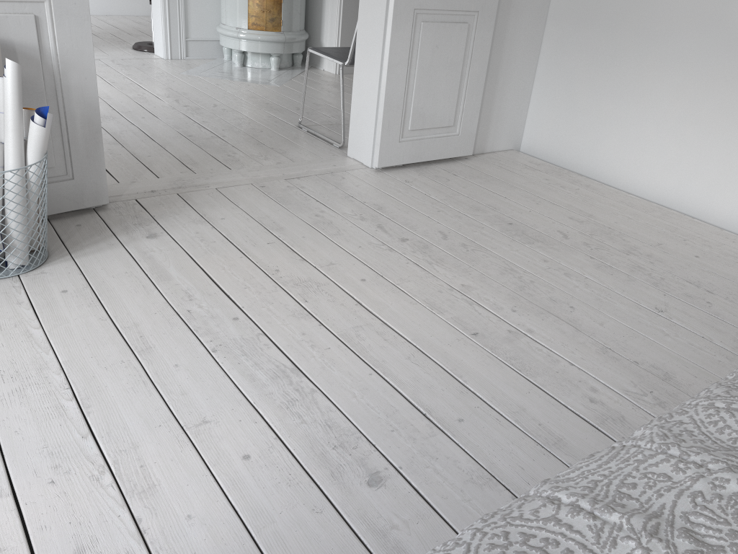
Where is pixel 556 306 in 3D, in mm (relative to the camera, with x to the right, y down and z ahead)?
(627, 107, 2136)

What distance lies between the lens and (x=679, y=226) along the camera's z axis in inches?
116

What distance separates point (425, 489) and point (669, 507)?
843mm

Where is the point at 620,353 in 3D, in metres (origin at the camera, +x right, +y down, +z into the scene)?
(0.75, 0.23, 1.91)

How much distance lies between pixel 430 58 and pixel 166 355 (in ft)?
6.84

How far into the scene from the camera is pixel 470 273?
2297 millimetres

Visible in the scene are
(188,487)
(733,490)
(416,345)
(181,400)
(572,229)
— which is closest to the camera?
(733,490)

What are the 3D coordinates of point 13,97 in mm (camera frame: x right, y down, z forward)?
(-1047, -521, 1881)

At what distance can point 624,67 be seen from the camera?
3.26 meters

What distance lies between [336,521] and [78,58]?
1.82 metres

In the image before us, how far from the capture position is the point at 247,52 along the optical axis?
5371 millimetres

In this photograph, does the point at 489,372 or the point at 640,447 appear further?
the point at 489,372

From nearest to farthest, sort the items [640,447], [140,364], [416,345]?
[640,447]
[140,364]
[416,345]

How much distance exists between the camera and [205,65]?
17.5ft

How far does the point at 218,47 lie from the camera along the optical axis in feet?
18.5

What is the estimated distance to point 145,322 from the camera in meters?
1.83

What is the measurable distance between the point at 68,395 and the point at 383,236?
1349 mm

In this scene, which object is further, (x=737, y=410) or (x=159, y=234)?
(x=159, y=234)

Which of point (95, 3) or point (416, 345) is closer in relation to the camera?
point (416, 345)

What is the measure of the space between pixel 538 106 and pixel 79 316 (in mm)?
2858

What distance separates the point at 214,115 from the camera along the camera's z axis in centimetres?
392

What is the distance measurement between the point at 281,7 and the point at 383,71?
2572mm

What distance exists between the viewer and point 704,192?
3.06 meters
